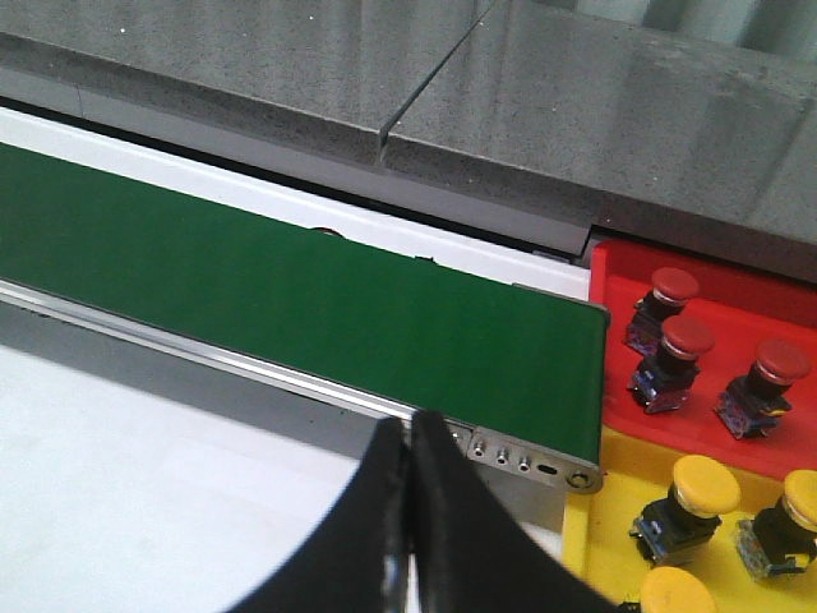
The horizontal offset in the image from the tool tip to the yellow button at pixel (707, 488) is 16.8 cm right.
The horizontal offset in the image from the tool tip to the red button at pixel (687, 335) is 20.2 cm right.
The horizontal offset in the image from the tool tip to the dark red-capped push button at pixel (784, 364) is 26.5 cm right.
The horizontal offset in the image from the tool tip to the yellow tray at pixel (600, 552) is 12.1 cm right.
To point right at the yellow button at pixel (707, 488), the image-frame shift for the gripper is down.
